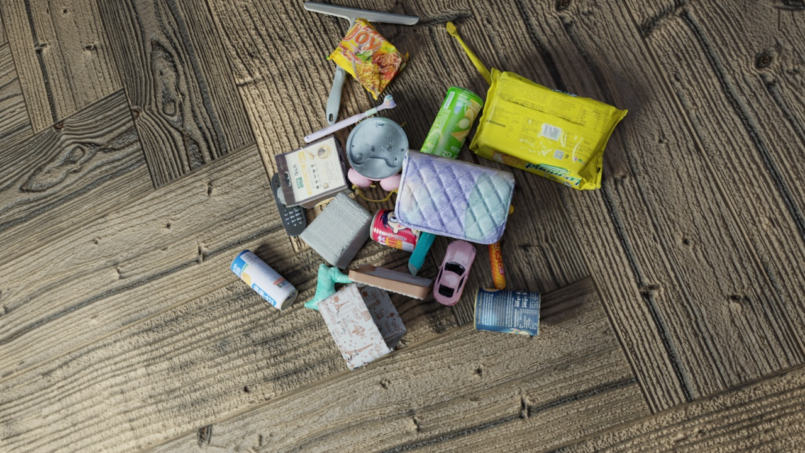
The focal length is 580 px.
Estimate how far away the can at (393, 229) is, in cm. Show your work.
Edges: (371, 223), (418, 238)
True span ≈ 9.1 cm
Span in pixels = √((418 − 371)² + (238 − 223)²) = 49 px
Depth = focal length × true span ÷ span in pixels = 580 × 9.1 ÷ 49 = 107.7 cm
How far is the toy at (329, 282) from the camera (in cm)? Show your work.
Edges: (333, 266), (317, 309)
True span ≈ 8.9 cm
Span in pixels = √((333 − 317)² + (309 − 266)²) = 46 px
Depth = focal length × true span ÷ span in pixels = 580 × 8.9 ÷ 46 = 112.2 cm
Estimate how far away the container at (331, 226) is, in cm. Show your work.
Edges: (361, 206), (318, 254)
True span ≈ 12.1 cm
Span in pixels = √((361 − 318)² + (254 − 206)²) = 64 px
Depth = focal length × true span ÷ span in pixels = 580 × 12.1 ÷ 64 = 109.7 cm
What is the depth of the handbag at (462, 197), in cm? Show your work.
Edges: (399, 187), (509, 211)
True span ≈ 19.3 cm
Span in pixels = √((509 − 399)² + (211 − 187)²) = 113 px
Depth = focal length × true span ÷ span in pixels = 580 × 19.3 ÷ 113 = 99.1 cm
